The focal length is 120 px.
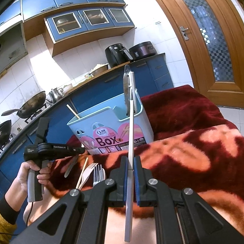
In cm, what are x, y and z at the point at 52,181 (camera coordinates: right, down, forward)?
(-22.0, 17.6, 27.1)

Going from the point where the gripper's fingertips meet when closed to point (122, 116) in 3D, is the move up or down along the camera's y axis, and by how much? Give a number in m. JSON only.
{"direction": "up", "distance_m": 0.059}

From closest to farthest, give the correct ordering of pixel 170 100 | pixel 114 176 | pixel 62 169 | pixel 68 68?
pixel 114 176 → pixel 62 169 → pixel 170 100 → pixel 68 68

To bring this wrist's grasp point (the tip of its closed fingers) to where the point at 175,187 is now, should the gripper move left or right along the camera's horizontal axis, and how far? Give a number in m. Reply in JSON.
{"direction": "right", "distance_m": 0.062}

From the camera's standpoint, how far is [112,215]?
128 millimetres

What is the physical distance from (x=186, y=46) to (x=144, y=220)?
1482 mm

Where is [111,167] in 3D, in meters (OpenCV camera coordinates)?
(-0.021, 0.093, 0.223)

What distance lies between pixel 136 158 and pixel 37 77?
4.331 ft

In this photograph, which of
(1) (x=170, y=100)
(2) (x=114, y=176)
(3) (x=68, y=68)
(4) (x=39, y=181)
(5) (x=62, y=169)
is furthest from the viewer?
(3) (x=68, y=68)

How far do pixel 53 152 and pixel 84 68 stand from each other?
1244 millimetres

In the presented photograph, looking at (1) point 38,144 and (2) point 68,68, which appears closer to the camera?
(1) point 38,144

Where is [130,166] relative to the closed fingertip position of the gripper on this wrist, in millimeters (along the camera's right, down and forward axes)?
(-2, 0, -15)

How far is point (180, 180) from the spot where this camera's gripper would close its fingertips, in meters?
0.081

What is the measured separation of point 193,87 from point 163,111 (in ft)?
4.120

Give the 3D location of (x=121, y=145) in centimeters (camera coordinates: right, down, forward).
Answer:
(0.0, 5.4, 26.0)

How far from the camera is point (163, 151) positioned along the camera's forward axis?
19.7cm

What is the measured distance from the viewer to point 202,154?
145 millimetres

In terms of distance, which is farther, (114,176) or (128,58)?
(128,58)

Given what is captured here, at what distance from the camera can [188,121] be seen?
0.247 meters

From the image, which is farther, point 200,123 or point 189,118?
point 189,118

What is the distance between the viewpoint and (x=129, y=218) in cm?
7.7

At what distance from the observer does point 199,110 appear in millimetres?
236

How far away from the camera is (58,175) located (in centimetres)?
28.5

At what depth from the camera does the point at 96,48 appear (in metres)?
1.255

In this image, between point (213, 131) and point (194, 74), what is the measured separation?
130.9 centimetres

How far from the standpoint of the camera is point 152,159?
19.5cm

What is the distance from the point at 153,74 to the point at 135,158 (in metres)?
1.235
